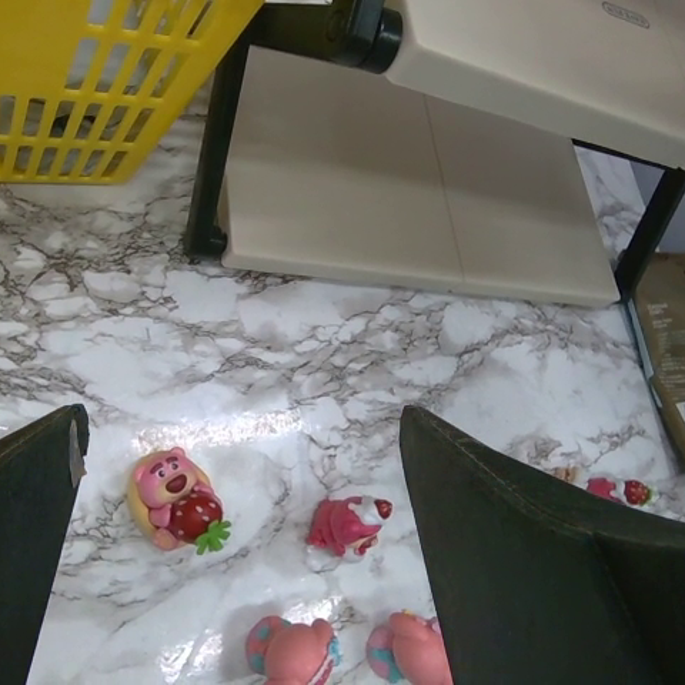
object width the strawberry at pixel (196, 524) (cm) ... 3.0
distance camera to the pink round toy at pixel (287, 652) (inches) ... 13.1
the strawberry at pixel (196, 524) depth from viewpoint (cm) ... 32.3
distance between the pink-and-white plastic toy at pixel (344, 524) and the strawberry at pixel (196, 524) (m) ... 0.105
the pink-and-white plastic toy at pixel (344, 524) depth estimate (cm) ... 37.1
